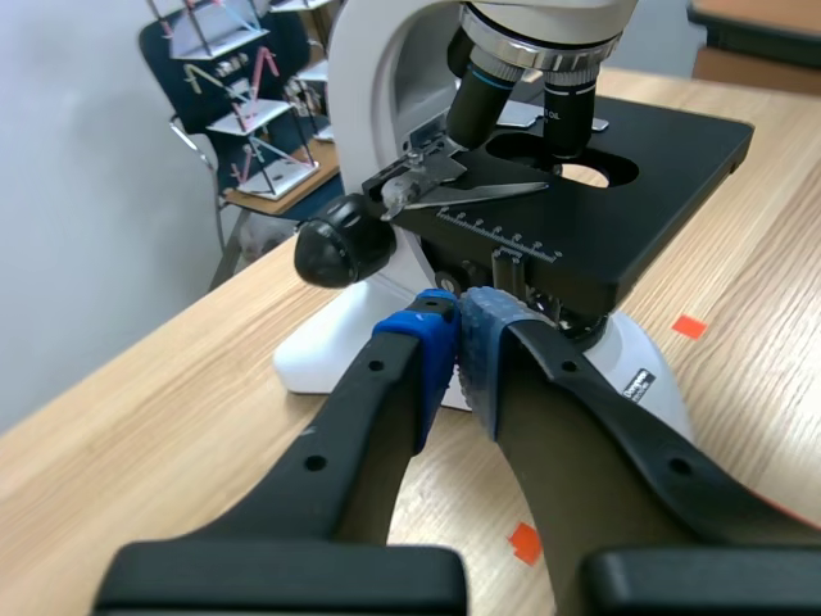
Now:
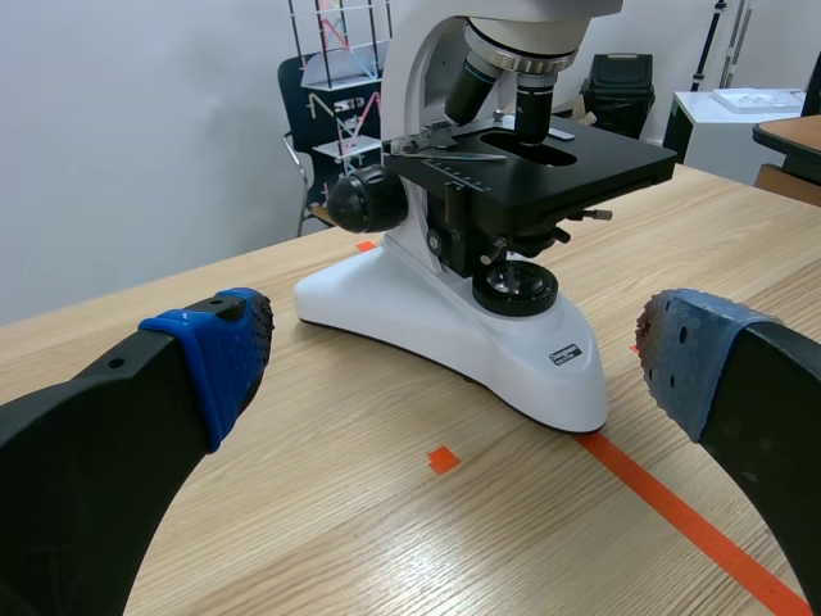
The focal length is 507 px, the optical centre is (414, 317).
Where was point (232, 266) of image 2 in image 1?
[178, 329]
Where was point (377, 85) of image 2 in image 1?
[264, 39]
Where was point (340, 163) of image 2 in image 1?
[245, 138]
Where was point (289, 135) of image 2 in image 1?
[175, 118]
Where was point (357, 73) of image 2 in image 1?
[234, 28]
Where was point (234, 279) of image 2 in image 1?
[187, 347]
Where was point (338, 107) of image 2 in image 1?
[219, 69]
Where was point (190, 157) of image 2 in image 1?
[66, 171]
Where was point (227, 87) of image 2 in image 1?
[82, 77]
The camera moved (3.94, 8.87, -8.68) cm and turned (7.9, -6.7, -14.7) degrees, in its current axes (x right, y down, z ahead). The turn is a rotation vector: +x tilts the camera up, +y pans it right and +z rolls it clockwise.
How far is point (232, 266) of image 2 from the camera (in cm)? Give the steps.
In image 1: (178, 329)
Lens distortion: small
Without the rotation = (178, 329) rotated by (-7.9, 6.7, 14.7) degrees = (241, 346)
Disparity in y = 346 - 266 = 80 px
Pixels from centre = 346 - 317 = 29 px
Depth = (focal length * move down - pixels from centre * move ahead) / disparity = (507 * 8.87 - 29 * (-8.68)) / 80 = (4497.09 - (-251.72)) / 80 = 4748.81 / 80 = 59.4 cm
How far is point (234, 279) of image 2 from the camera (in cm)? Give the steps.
In image 1: (187, 347)
Lens distortion: small
Without the rotation = (187, 347) rotated by (-7.9, 6.7, 14.7) degrees = (244, 365)
Disparity in y = 365 - 279 = 86 px
Pixels from centre = 365 - 317 = 48 px
Depth = (focal length * move down - pixels from centre * move ahead) / disparity = (507 * 8.87 - 48 * (-8.68)) / 86 = (4497.09 - (-416.64)) / 86 = 4913.73 / 86 = 57.1 cm
